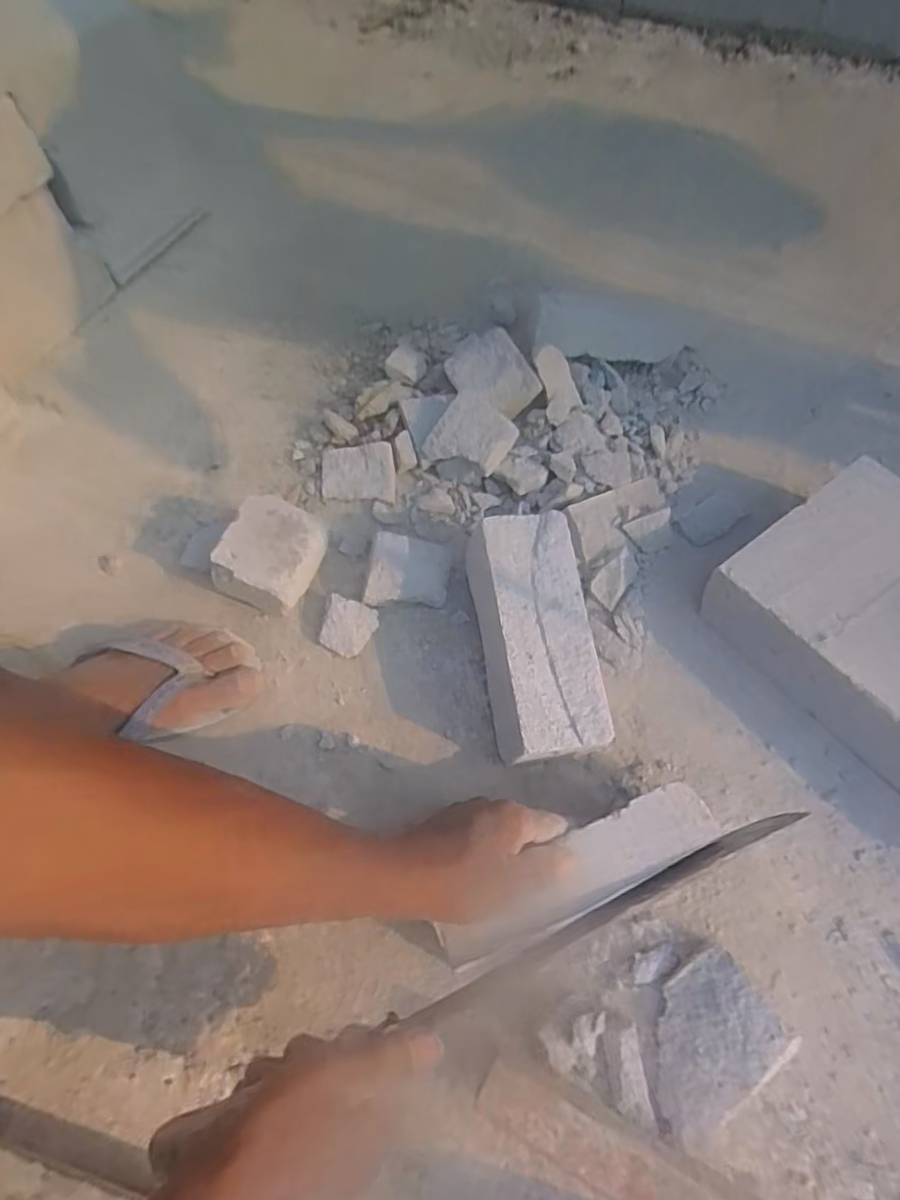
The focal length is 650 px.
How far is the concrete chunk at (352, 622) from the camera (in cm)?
58.3
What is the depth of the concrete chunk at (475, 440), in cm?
64.3
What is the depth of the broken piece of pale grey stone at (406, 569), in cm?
59.4
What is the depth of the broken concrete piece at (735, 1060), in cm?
42.8
